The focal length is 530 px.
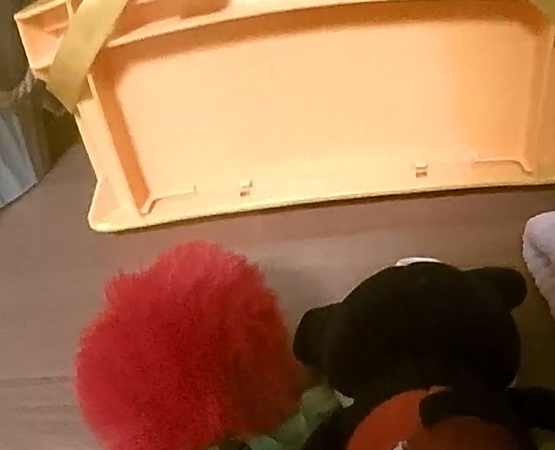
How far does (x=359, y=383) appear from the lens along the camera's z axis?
0.142m

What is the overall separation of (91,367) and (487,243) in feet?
0.599

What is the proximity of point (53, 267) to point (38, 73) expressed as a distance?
0.382 feet

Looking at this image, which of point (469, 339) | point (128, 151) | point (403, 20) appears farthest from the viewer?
point (128, 151)

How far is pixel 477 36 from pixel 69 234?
0.262 metres

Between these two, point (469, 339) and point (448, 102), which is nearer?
point (469, 339)

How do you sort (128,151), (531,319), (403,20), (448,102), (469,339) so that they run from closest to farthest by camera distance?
1. (469,339)
2. (531,319)
3. (403,20)
4. (448,102)
5. (128,151)

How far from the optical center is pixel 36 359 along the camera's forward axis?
0.240 meters

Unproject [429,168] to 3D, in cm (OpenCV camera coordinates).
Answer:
(7.9, -3.1, 26.8)

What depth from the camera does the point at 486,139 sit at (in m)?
0.257

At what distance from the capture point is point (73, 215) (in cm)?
34.1

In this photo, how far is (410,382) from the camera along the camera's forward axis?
12.2 centimetres

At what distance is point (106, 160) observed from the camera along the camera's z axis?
0.276 m

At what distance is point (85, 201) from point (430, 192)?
23.0cm

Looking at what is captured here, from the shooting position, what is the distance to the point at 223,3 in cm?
21.9

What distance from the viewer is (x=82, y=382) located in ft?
0.492

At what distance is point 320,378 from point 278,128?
0.139 meters

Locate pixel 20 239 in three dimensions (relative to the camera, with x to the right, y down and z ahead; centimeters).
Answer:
(-18.1, 0.3, 33.7)

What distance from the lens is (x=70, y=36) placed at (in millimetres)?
218

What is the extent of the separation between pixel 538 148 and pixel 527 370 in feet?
0.422

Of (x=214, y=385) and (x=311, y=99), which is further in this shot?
(x=311, y=99)

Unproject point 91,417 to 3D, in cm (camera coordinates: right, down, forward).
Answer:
(-6.0, 5.6, 14.8)

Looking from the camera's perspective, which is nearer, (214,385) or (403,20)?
(214,385)
